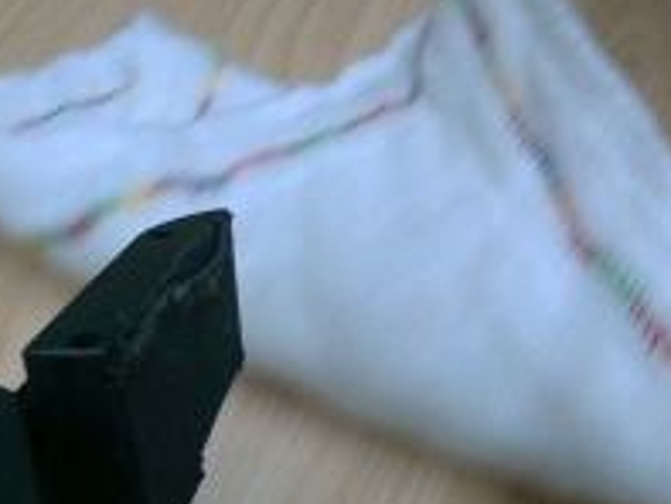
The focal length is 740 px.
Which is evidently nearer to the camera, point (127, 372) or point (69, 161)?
point (127, 372)

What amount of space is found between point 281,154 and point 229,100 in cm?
4.0

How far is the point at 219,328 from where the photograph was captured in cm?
10.0

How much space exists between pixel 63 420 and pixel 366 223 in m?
0.111

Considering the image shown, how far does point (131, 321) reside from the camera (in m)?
0.079

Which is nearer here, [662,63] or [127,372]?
[127,372]

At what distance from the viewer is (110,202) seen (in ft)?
0.661

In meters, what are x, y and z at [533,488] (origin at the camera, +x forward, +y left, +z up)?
(0.165, -0.046, -0.055)

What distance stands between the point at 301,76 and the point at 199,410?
0.183m

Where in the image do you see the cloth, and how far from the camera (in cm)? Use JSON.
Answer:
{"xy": [454, 260], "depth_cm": 17.1}

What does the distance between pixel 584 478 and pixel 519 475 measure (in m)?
0.015

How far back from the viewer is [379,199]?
7.14 inches

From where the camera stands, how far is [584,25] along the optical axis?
0.851ft

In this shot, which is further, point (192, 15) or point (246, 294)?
point (192, 15)

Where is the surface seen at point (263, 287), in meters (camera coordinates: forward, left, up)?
(0.180, 0.016, -0.009)

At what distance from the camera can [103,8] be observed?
0.952ft

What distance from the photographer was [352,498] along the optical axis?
16.9cm

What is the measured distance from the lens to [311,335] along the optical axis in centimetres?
17.5
